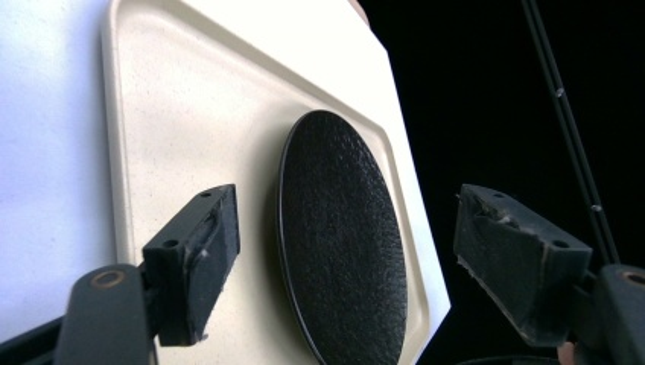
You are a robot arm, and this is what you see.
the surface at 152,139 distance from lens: 15 centimeters.
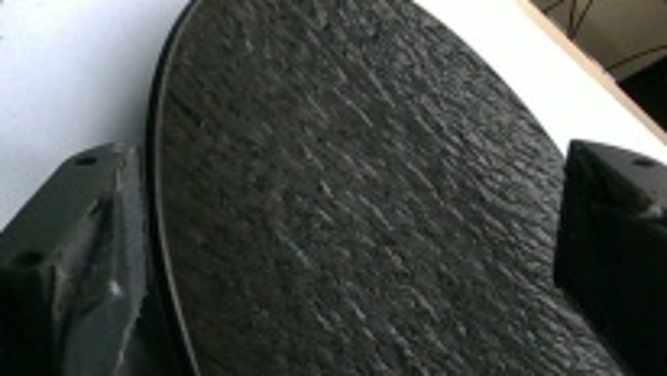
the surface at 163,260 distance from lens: 10 centimeters.
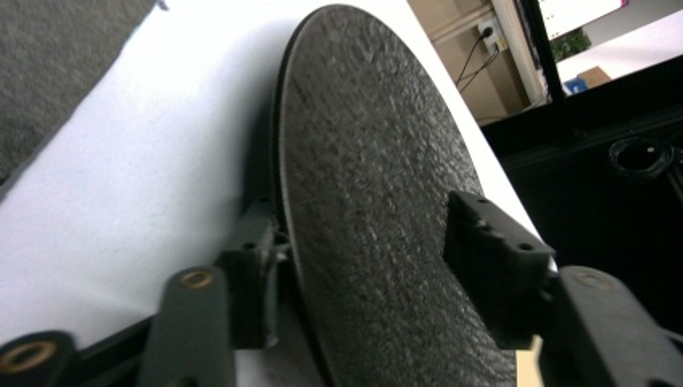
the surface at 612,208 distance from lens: 119 centimeters.
